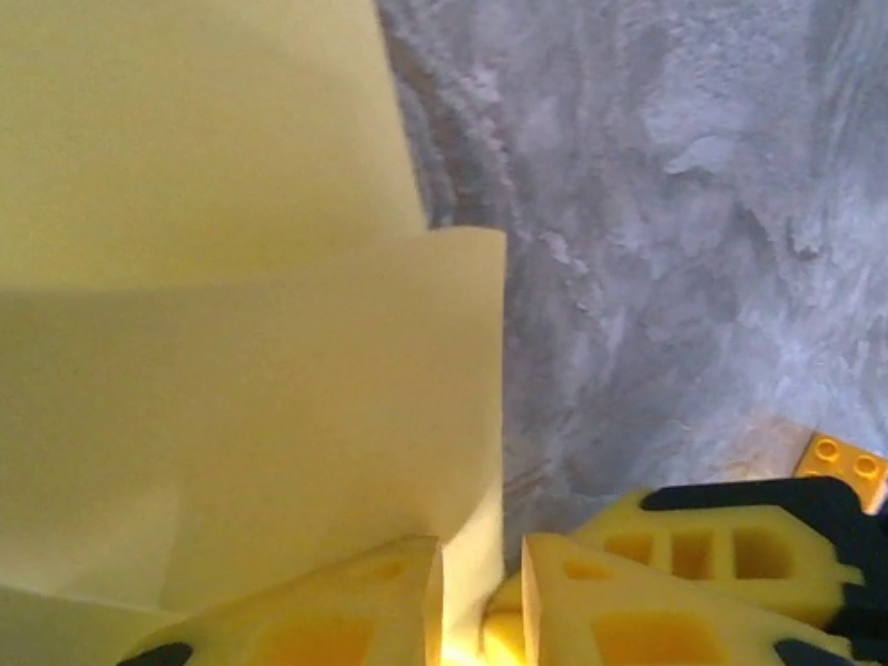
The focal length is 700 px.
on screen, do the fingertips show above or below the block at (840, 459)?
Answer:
Below.
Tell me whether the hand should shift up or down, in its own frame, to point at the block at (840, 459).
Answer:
Down.
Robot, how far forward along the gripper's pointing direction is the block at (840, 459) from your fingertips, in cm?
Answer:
17.8 centimetres.
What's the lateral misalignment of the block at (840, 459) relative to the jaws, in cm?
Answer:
15.8 centimetres right.
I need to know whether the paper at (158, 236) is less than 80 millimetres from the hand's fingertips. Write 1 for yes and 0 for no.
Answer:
1
